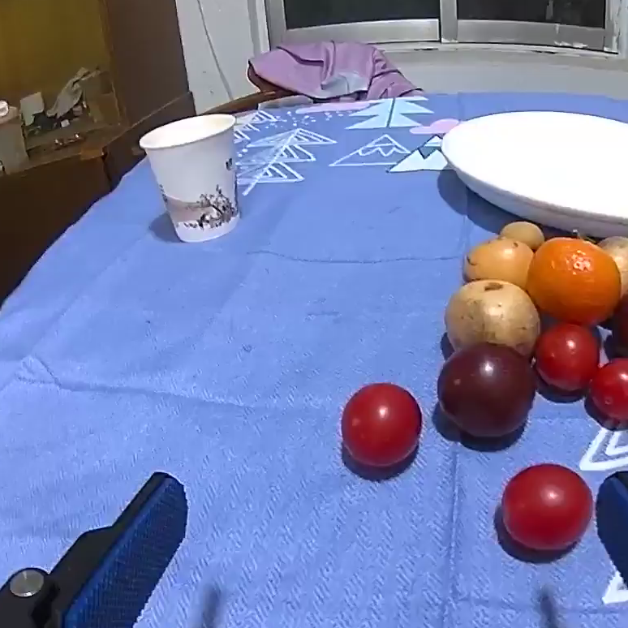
If the tomato @ (381, 418) were packed so it is in the same image column as the paper cup @ (192, 154), would that mean pushing it right?
=> no
Is it false that the paper cup @ (192, 154) sits right of the photo's centre?
=> yes
With pixel columns counted from the left edge, is the white plate @ (593, 176)'s column minus the centre column positive or negative?
=> positive
Suppose a leash fixed at the camera lets a toy go as far as the tomato @ (381, 418) at most. Could the toy get to the paper cup @ (192, 154)?
=> no
